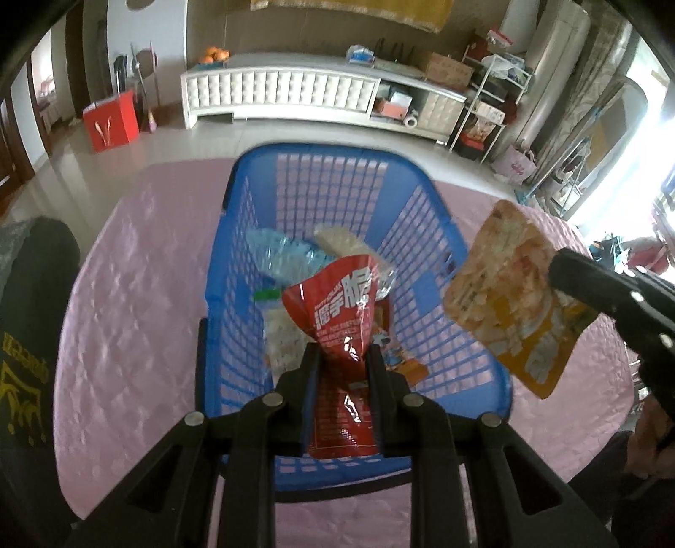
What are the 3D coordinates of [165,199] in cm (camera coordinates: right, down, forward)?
(-26.8, -12.8, 31.2)

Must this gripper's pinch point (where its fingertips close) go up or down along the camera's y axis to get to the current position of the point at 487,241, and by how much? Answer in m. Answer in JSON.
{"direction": "up", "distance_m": 0.052}

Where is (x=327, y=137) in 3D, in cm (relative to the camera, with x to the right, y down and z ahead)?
(-7.9, -80.8, 127.0)

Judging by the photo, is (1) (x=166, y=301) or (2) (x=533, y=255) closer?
(2) (x=533, y=255)

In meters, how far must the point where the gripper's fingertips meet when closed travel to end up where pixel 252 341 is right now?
0.09

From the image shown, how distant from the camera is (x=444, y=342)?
0.19 metres

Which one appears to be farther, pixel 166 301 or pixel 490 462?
pixel 166 301

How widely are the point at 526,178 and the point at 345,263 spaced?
207.9 cm

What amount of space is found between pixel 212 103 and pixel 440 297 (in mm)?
1590

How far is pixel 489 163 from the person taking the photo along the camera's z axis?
1.54 meters

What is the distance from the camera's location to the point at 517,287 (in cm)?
9.3

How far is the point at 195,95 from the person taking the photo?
39.33 inches

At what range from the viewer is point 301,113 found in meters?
1.25

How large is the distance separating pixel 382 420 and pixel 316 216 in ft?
0.80

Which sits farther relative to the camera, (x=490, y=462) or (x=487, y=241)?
(x=487, y=241)

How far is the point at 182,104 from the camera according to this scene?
1.01m

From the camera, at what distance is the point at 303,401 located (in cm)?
7.8

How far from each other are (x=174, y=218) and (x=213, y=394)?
0.30 m

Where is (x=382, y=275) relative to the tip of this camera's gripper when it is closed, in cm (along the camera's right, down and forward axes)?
(4.0, -4.2, 12.2)

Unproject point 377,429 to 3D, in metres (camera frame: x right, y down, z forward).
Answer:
(0.011, 0.046, 0.072)

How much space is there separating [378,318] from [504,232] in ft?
0.58

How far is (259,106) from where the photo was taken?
1163 millimetres

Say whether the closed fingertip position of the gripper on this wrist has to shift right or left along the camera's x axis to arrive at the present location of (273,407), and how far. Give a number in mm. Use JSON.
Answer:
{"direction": "left", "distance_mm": 21}

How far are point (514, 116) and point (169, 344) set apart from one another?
199.2 cm

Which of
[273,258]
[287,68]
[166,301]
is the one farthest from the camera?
[287,68]

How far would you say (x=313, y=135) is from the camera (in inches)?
49.48

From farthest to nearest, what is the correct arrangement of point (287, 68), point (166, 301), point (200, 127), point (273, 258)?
point (200, 127) → point (287, 68) → point (166, 301) → point (273, 258)
